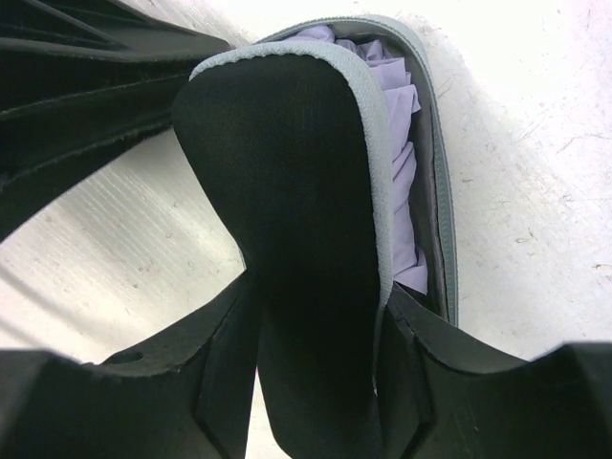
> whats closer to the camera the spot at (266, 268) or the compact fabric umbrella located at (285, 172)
the compact fabric umbrella located at (285, 172)
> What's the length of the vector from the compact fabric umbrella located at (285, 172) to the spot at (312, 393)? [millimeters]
~89 millimeters
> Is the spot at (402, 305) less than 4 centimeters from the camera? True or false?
false
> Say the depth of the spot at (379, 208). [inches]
~4.0 inches
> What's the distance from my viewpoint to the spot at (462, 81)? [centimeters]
~15.2 centimeters
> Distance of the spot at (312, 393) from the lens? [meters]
~0.154 meters
